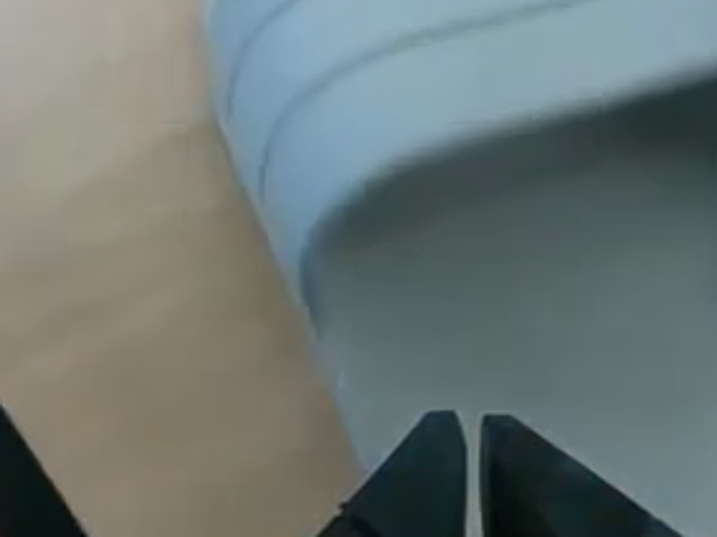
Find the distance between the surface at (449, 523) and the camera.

73 mm

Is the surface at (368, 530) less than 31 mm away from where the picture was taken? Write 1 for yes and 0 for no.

0

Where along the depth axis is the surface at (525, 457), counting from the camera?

87 mm

